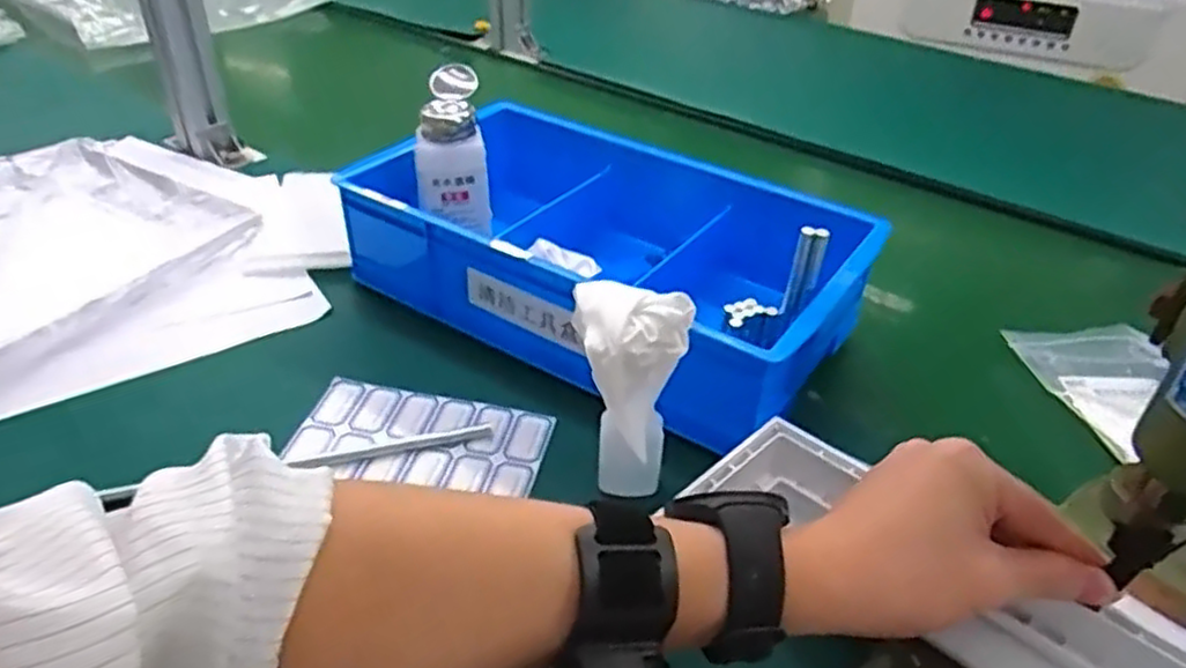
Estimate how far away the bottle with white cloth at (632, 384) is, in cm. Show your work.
Endpoints: (636, 286), (603, 492)
Real span ≈ 10.2 cm
Span in pixels = sqrt((636 - 603)^2 + (492 - 286)^2) = 209 px
Focal length ≈ 810 px
Depth = focal length * real span / span in pixels = 810 * 10.2 / 209 = 39.5 cm
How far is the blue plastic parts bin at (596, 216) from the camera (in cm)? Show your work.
Endpoints: (333, 177), (847, 338)
Real span ≈ 39.1 cm
Span in pixels = sqrt((847 - 333)^2 + (338 - 177)^2) = 539 px
Depth = focal length * real span / span in pixels = 810 * 39.1 / 539 = 58.8 cm
